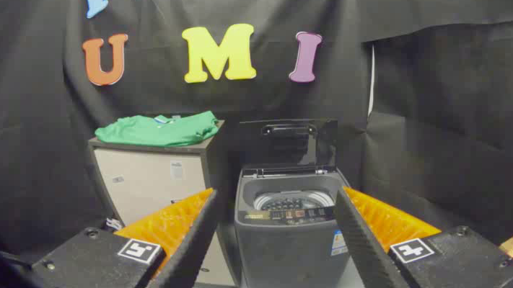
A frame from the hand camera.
Question: Measure the small beige cabinet seen at (151, 182) to the dark grey top-loading washing machine seen at (289, 251), straight line.
A. 44.6 cm
B. 78.7 cm
Answer: A. 44.6 cm

Question: From this vantage point, how far off is the small beige cabinet seen at (151, 182)?
A. 63.1 cm
B. 91.0 cm
C. 43.8 cm
Answer: A. 63.1 cm

Question: Need the farther of the spot at pixel (172, 235) and the dark grey top-loading washing machine seen at (289, 251) from the camera.
A. the spot at pixel (172, 235)
B. the dark grey top-loading washing machine seen at (289, 251)
Answer: B. the dark grey top-loading washing machine seen at (289, 251)

Question: Is the spot at pixel (213, 267) at a shallower depth than the folded green garment seen at (159, 129)?
A. Yes
B. No
Answer: B. No

Question: Let me know the depth of the spot at pixel (281, 144).
A. 122.9 cm
B. 85.8 cm
Answer: B. 85.8 cm

Question: I want to know how far the spot at pixel (121, 184) is from the camera.
A. 64.2 cm
B. 36.4 cm
Answer: A. 64.2 cm

Question: Going by depth from the camera, is the spot at pixel (341, 36) the nearer one relative to the spot at pixel (464, 62)?
A. Yes
B. No
Answer: B. No

Question: Give me the range from the camera to the spot at pixel (161, 16).
A. 93.9 cm
B. 170.6 cm
C. 310.0 cm
Answer: A. 93.9 cm

